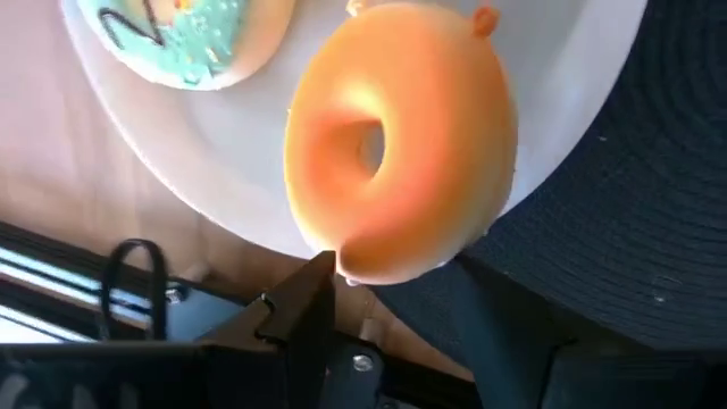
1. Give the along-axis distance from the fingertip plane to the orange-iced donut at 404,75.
Roughly 0.3 in
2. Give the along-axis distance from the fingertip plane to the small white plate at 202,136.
Roughly 3.4 in
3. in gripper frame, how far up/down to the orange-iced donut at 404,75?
Up: 2.2 in
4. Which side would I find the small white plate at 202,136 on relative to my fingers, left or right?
Left
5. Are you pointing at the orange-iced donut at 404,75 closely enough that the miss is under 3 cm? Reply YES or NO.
NO
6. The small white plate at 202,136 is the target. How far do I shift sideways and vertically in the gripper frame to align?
Left: 3.6 in / up: 1.0 in
